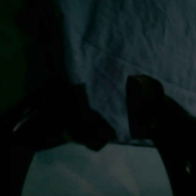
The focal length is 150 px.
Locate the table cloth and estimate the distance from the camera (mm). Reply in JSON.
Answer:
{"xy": [92, 169], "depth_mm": 124}

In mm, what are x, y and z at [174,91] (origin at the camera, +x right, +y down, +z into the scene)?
(91, -8, 173)

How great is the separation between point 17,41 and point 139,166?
0.153 m

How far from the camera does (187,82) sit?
0.185 metres

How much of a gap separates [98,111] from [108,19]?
0.088 m

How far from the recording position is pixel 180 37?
7.83 inches

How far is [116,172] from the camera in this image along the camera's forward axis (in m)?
0.136

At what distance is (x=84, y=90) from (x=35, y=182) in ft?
0.248

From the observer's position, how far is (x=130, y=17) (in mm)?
157

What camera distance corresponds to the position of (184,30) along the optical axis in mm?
205

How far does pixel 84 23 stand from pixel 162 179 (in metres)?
0.182

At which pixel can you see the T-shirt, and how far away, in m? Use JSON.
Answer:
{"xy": [168, 49], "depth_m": 0.184}

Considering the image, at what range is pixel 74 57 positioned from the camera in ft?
0.401

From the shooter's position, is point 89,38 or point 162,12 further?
point 162,12

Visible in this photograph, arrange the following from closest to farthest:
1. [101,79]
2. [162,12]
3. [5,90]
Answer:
[5,90], [101,79], [162,12]

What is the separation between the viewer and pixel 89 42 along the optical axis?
0.427ft

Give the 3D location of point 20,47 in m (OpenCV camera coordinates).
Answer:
(-0.054, -0.035, 0.103)

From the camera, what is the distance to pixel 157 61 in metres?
0.172
